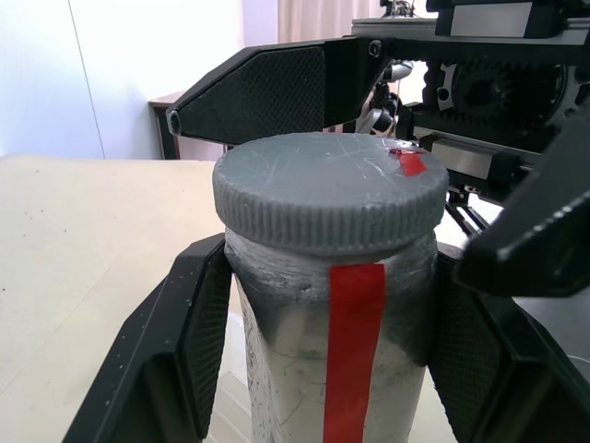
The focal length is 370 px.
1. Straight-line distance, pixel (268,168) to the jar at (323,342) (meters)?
Around 0.036m
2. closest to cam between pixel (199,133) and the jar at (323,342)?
The jar at (323,342)
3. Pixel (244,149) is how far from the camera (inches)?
Around 3.3in
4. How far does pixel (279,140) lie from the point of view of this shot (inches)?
Around 3.4in
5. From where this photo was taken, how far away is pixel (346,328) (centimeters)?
Around 6.7cm
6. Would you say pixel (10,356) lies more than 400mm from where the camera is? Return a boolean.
False
